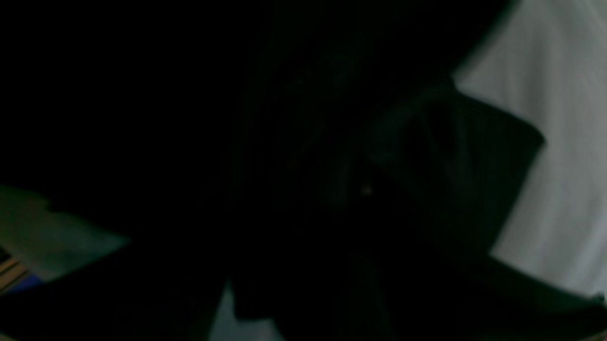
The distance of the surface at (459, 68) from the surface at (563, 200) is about 6 inches.
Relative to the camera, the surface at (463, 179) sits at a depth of 6 inches.
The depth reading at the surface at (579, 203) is 8 inches.
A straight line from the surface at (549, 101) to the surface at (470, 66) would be 3 inches long.
